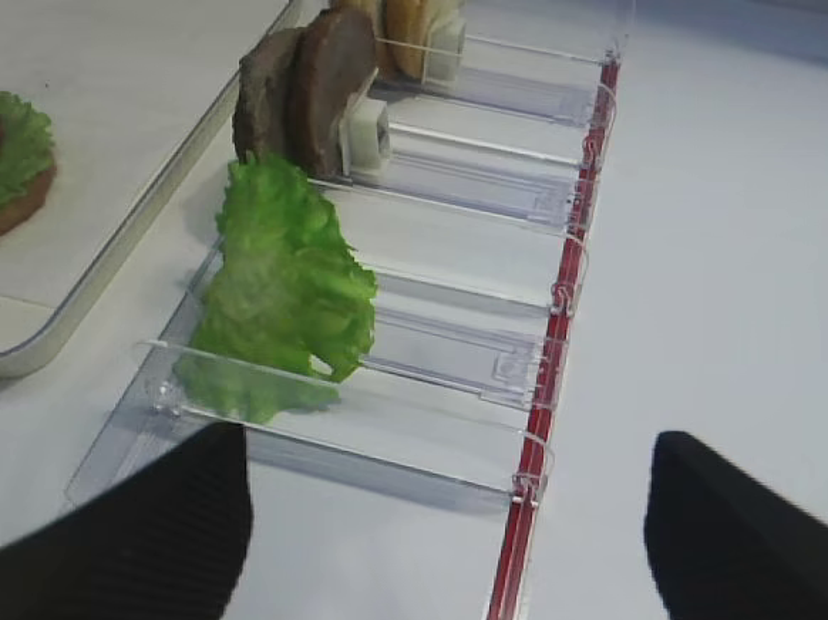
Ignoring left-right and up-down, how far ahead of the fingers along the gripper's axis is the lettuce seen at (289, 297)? 16.7 cm
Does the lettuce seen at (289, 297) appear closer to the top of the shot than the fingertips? yes
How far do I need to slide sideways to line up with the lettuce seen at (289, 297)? 6.9 cm to the left
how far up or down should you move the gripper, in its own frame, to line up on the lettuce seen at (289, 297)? 2.9 cm down
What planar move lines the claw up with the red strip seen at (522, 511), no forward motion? 2.8 cm to the right, then 11.7 cm down
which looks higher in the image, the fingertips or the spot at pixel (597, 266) the spot at pixel (597, 266)
